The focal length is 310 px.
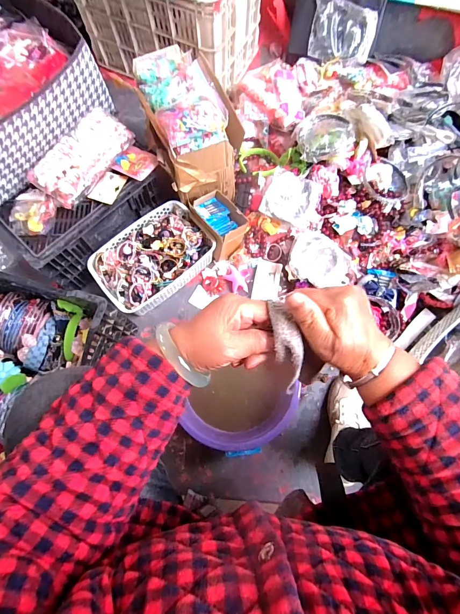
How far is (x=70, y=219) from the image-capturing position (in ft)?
2.387

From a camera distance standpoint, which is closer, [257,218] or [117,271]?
[117,271]

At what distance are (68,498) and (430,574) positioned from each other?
10.76 inches

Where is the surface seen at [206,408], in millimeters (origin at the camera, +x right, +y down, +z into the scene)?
(-89, 387, 1189)

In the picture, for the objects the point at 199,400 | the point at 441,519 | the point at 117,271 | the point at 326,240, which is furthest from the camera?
the point at 199,400

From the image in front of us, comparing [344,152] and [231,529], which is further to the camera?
[344,152]

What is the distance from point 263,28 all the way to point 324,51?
256 mm

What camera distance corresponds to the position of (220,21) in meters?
0.825

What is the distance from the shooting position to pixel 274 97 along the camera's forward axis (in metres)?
0.937

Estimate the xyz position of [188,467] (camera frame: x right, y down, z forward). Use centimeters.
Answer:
(-9.9, 38.5, 75.0)

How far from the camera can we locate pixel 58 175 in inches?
26.18

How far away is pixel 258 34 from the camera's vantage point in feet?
3.588

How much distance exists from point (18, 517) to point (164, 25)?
113.9 cm

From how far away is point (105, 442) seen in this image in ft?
0.849

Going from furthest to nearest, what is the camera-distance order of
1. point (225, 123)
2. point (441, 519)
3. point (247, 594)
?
1. point (225, 123)
2. point (441, 519)
3. point (247, 594)

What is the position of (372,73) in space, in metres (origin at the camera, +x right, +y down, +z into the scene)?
(0.461, -0.757, 1.014)

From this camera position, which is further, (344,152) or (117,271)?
(344,152)

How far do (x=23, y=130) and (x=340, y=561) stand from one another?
32.43 inches

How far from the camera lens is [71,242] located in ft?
2.355

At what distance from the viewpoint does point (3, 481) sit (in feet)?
0.802

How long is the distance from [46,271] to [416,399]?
75.8 cm

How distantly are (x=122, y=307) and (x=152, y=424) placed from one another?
1.749 ft

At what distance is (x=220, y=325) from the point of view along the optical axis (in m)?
0.277
